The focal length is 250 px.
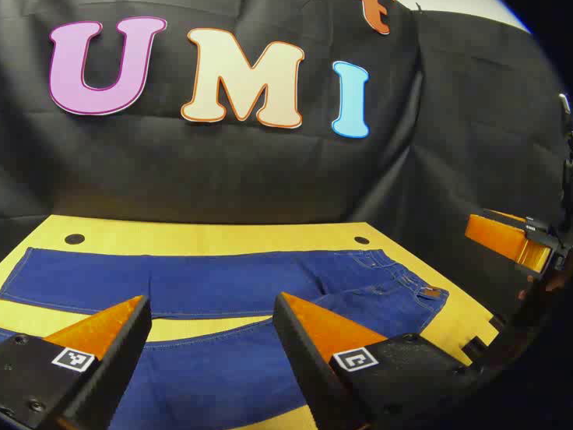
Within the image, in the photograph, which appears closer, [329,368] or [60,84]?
[329,368]

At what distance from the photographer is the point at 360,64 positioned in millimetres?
600

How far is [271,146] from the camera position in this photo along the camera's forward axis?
2.027 ft

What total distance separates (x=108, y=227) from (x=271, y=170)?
18.31 inches

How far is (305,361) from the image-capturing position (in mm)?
90

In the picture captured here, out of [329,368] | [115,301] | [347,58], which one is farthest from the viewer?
[347,58]

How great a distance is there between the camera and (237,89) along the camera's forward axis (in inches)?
19.86

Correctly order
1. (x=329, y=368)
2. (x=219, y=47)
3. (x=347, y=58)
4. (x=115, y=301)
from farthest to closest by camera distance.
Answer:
(x=347, y=58)
(x=219, y=47)
(x=115, y=301)
(x=329, y=368)

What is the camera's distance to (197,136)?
1.746 feet

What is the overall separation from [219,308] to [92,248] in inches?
12.93

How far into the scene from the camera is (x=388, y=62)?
0.635 metres

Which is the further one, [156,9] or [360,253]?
[360,253]

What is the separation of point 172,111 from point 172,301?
45.9 cm

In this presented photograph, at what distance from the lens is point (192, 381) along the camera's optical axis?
0.754 ft

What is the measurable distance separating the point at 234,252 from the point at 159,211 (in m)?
0.243

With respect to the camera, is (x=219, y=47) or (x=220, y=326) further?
(x=219, y=47)

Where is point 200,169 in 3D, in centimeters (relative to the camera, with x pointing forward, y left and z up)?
(57.8, 21.0, 12.8)

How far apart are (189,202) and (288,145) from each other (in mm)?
313

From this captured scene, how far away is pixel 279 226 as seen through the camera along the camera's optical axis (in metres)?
0.748

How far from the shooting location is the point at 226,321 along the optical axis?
35.3 cm

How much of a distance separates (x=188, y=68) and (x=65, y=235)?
0.549 meters

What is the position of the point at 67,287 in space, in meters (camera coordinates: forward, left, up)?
(0.290, 0.362, -0.159)

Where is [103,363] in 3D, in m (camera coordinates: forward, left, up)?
(0.056, 0.058, -0.065)
